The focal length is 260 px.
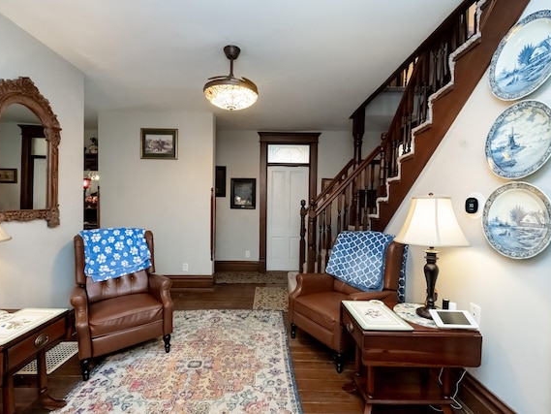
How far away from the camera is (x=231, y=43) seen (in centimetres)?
214

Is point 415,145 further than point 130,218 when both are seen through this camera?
No

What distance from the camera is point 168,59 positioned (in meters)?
2.38

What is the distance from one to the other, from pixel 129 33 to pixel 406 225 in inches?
98.6

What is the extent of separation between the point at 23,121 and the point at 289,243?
4043 millimetres

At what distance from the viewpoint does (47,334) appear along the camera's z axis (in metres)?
1.49

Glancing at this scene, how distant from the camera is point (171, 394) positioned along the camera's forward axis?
178 centimetres

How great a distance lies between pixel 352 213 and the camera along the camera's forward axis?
338cm

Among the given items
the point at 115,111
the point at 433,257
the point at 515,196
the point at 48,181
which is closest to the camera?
the point at 515,196

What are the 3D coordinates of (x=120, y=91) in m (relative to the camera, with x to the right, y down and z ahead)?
(-1.89, -1.40, 3.09)

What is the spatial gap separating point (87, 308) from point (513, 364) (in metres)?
2.83

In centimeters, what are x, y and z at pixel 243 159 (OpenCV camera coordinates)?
(-62, -90, 495)

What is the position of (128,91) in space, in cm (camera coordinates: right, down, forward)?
(-179, -139, 309)

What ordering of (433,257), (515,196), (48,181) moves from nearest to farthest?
(515,196)
(433,257)
(48,181)

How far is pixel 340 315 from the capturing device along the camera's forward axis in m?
2.05

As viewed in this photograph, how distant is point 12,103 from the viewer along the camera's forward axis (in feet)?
6.21

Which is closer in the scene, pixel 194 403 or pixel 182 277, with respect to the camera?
pixel 194 403

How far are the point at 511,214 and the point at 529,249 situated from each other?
20 cm

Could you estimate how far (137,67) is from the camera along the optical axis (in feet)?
8.26

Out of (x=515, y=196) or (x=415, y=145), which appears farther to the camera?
(x=415, y=145)

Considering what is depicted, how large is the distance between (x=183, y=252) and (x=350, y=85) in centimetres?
318

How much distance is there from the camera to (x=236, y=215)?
16.3ft

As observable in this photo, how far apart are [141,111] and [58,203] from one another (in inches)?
79.0
